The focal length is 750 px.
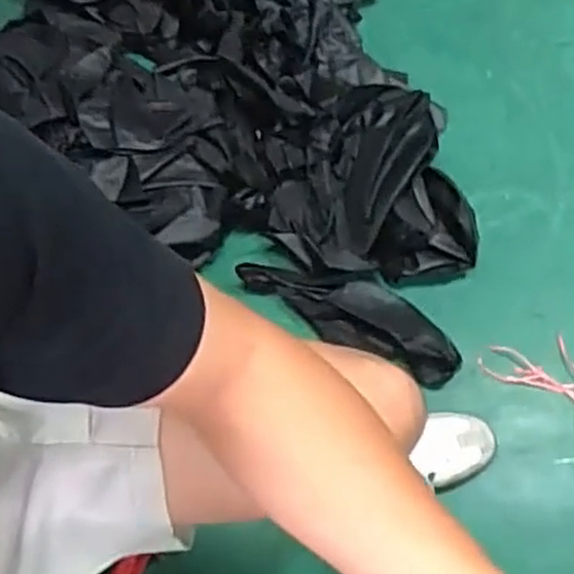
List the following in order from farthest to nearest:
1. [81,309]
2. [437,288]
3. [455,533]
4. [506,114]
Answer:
1. [506,114]
2. [437,288]
3. [455,533]
4. [81,309]

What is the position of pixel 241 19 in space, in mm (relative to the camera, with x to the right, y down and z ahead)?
(-77, -458, 1268)

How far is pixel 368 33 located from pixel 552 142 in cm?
39.2

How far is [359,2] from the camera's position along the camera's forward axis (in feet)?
4.350

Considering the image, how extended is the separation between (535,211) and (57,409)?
2.837 feet

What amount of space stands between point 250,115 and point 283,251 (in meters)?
0.251

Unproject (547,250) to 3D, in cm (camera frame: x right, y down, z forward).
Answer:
(40.9, -5.7, 113.3)

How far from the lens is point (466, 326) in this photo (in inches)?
42.94

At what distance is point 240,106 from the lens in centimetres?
121.8

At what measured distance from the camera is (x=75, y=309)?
0.330 metres

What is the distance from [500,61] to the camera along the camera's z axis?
1.316m

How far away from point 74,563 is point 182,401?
0.221 m

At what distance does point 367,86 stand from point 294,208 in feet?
0.752

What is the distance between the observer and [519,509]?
100.4cm

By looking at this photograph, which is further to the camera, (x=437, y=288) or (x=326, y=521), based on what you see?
(x=437, y=288)

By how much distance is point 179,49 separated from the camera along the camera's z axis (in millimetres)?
1261

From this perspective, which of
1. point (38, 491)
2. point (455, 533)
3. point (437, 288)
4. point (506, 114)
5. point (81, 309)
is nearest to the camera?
point (81, 309)

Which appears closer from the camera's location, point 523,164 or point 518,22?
point 523,164

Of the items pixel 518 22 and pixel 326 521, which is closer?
pixel 326 521

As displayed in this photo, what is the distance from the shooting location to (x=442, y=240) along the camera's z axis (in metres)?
1.114

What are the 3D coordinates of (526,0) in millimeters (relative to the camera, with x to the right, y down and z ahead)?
(461, -554, 1373)

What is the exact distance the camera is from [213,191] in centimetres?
112.6

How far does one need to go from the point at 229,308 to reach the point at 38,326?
15.6 cm
